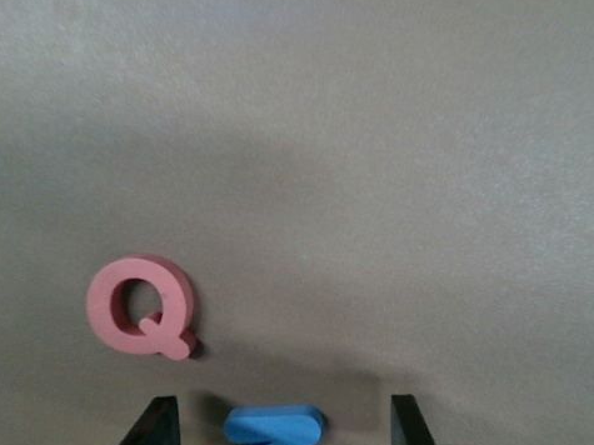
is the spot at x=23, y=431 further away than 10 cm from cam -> yes
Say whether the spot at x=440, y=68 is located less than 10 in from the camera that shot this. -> yes
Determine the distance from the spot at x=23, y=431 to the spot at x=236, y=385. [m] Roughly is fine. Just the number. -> 0.08
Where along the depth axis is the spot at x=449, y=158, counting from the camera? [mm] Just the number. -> 153
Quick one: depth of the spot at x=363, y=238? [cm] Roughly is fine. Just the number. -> 16
